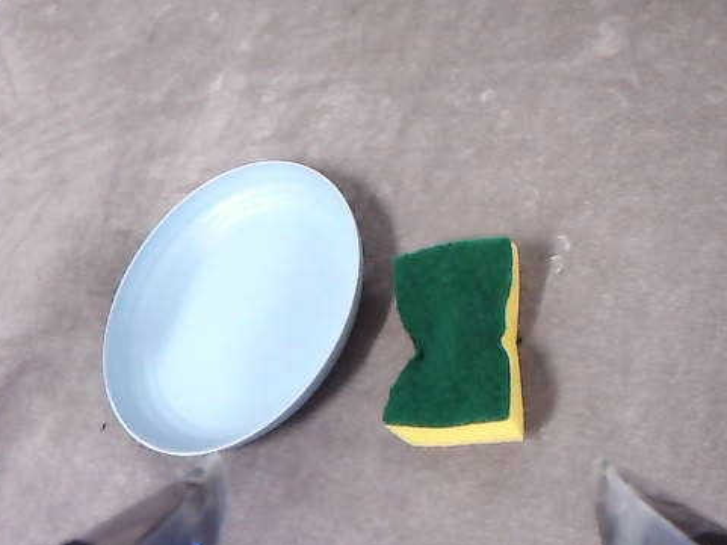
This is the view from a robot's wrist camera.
Question: how much left or right till im lined up with the plate @ (232, 326)
Measure in m. Just the number. Count right as positive.
Answer: -0.118

Question: how far is the sponge @ (460, 341) away from the gripper tips
Measure in m. Just the number.
Answer: 0.204

Question: How far forward, along the gripper's axis, is the plate @ (232, 326) from the tips of the jaws? Measure in m. Just the number.
Answer: 0.307

